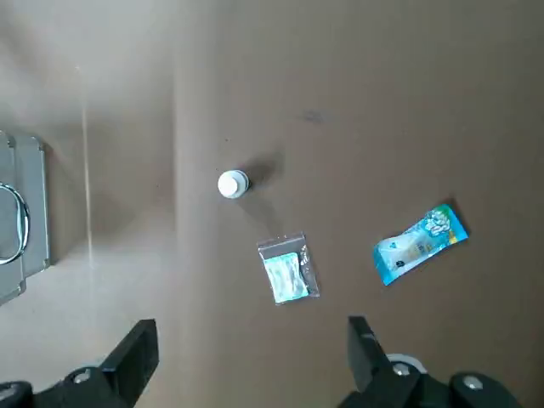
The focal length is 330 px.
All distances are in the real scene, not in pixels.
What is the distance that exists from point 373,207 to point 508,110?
0.289 meters

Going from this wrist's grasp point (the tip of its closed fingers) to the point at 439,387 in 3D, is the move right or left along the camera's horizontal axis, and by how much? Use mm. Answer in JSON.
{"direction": "right", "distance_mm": 57}

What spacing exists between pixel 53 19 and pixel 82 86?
0.120 meters

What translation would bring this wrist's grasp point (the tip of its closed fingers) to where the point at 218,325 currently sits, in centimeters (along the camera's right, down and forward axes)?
(-9.9, 18.1, 48.7)

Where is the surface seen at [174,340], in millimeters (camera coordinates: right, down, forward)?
(-195, 268, 649)

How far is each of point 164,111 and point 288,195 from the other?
270 mm

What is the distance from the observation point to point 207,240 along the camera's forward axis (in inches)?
24.45

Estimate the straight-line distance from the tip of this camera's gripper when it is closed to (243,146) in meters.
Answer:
0.471

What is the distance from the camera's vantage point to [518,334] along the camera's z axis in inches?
24.67

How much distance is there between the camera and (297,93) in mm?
581

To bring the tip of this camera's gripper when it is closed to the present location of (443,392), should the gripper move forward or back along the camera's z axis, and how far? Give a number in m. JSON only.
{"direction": "back", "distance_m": 0.062}

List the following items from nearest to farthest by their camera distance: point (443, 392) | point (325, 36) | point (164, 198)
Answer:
point (443, 392) < point (325, 36) < point (164, 198)

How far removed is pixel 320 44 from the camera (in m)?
0.570

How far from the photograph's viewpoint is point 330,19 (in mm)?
564

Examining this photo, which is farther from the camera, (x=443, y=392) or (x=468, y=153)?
(x=468, y=153)

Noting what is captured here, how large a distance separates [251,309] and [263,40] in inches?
19.49

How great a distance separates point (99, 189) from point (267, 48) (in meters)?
0.402

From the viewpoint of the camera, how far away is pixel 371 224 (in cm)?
60.8

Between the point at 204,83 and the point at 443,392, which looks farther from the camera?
the point at 204,83

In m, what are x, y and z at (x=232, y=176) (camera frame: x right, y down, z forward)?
(-0.065, -0.046, 0.526)

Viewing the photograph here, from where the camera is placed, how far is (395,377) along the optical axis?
0.092 m

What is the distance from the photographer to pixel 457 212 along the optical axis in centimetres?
60.0

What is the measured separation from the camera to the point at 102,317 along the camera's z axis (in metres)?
0.648

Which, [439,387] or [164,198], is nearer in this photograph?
[439,387]

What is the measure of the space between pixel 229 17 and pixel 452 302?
0.663 m

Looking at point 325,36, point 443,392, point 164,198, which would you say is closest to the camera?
point 443,392

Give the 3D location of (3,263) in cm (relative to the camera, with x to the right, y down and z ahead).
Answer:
(-42.2, 9.0, 51.2)
